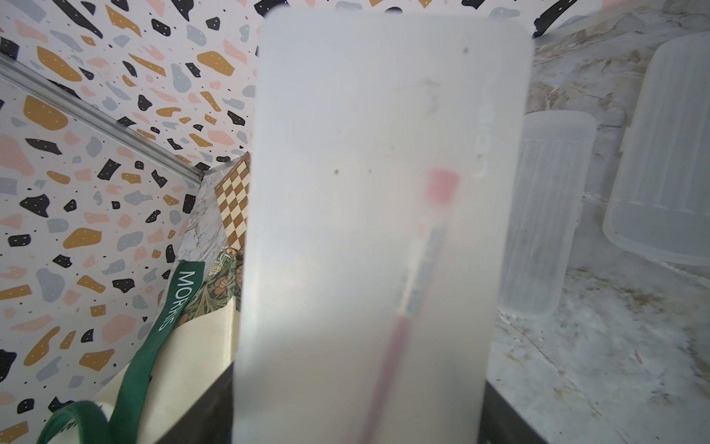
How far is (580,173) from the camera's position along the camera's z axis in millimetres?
263

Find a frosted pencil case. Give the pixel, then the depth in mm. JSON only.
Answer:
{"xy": [383, 153], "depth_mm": 62}

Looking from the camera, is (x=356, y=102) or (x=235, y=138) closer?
(x=356, y=102)

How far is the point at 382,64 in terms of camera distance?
6.1 centimetres

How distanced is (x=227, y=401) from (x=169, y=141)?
778 millimetres

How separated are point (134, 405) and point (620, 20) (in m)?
0.625

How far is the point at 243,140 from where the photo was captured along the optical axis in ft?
2.084

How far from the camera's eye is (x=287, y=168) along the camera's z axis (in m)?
0.063

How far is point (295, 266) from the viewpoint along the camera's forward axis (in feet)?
0.211

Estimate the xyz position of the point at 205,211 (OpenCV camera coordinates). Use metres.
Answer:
(-0.372, -0.020, 0.644)

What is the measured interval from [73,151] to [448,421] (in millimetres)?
832

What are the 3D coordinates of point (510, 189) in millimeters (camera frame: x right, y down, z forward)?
(39, -7, 61)

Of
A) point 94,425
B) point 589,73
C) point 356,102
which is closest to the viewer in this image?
point 356,102

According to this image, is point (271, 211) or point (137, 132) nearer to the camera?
point (271, 211)

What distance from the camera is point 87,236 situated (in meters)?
0.562

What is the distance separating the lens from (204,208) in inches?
25.64

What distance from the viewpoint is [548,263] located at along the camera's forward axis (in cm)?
24.9
